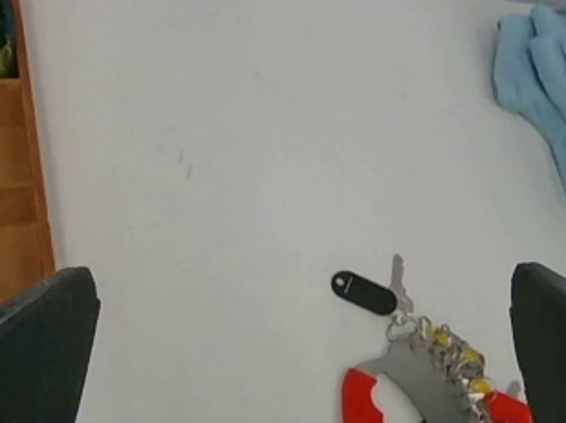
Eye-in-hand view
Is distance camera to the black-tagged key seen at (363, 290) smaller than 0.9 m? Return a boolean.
true
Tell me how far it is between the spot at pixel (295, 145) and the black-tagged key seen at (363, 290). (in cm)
13
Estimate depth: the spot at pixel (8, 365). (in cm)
11
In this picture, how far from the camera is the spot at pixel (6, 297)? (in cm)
44
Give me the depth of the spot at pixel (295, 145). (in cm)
56
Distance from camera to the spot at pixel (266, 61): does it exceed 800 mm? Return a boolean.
false
